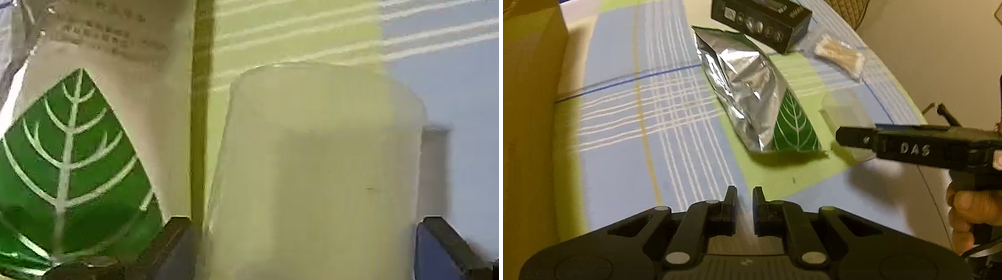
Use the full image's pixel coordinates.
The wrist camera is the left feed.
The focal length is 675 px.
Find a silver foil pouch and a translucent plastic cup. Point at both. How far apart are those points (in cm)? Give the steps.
Silver foil pouch: at (93, 80), depth ≈ 19.7 cm
Translucent plastic cup: at (308, 212), depth ≈ 13.2 cm
Difference across the image ≈ 6.9 cm
Depth difference = 19.7 − 13.2 = 6.5 cm
Total distance = √(difference across the image² + depth difference²) = √(6.9² + 6.5²) = 9.5 cm
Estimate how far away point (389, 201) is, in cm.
13.3
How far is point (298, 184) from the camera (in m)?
0.134
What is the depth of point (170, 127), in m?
0.204
